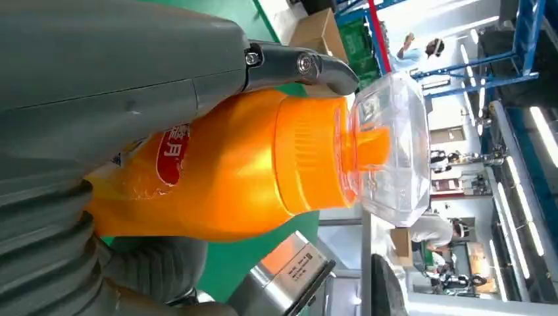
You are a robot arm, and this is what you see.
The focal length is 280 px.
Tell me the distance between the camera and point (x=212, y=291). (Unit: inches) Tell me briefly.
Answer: Close to 17.2 inches.
